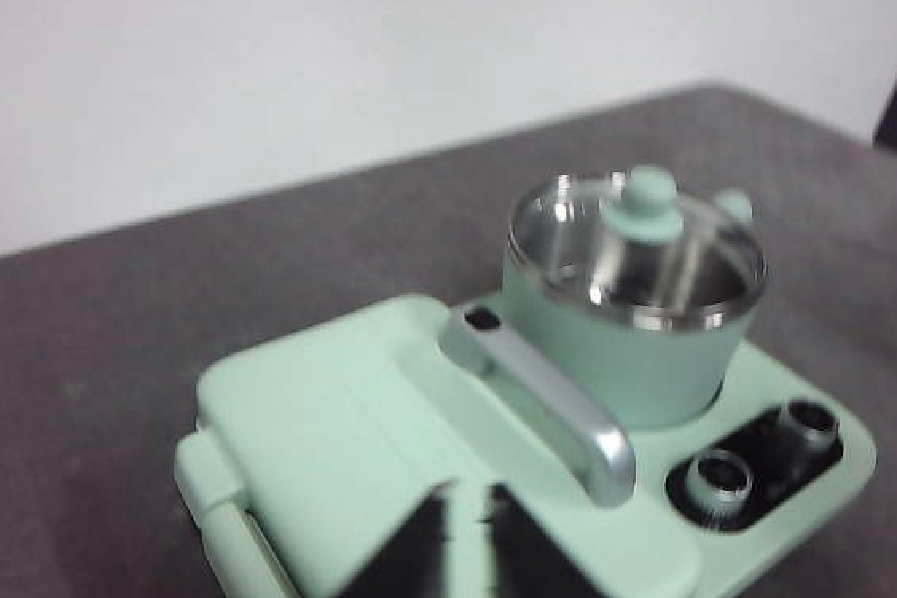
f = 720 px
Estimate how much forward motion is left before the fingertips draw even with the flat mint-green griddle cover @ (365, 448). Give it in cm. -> 23
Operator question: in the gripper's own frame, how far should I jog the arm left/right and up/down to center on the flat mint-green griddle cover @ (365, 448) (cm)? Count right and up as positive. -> -5, -12
